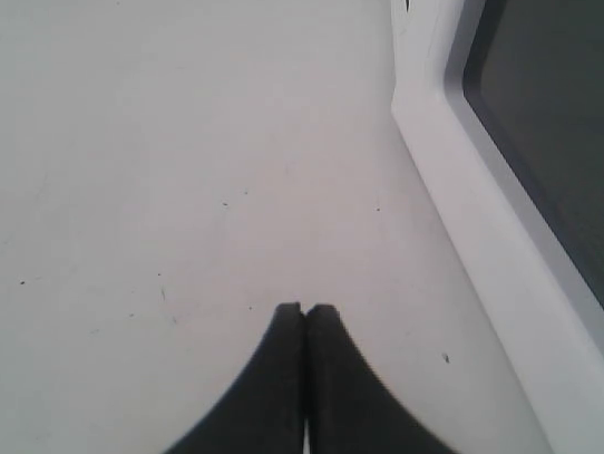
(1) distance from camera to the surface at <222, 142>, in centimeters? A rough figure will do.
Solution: 36 cm
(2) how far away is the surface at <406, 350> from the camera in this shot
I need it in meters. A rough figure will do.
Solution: 0.26 m
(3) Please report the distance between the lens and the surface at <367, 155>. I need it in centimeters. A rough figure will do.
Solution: 36 cm
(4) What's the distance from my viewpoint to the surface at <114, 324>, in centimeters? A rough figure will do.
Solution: 26 cm
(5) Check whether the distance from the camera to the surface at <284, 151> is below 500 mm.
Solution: Yes
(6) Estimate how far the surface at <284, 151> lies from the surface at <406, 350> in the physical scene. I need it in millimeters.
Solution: 156 mm
